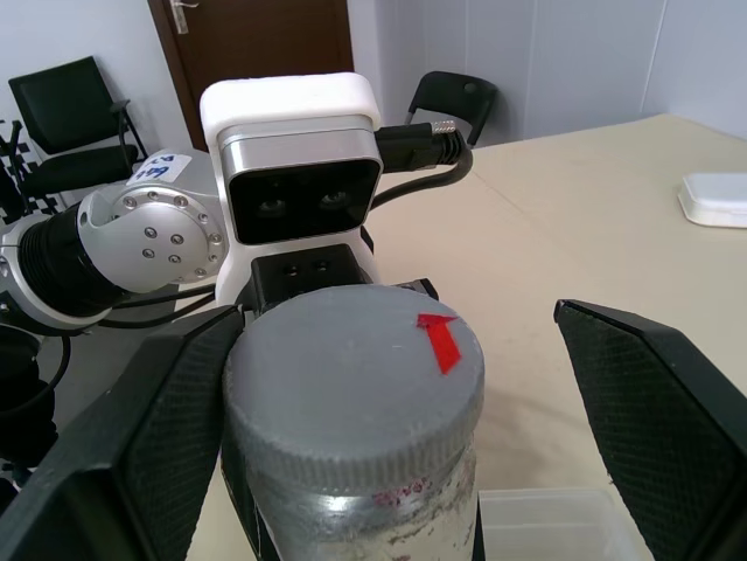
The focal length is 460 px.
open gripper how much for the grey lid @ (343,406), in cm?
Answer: Around 4.4 cm
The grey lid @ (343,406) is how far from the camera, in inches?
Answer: Around 2.9 in
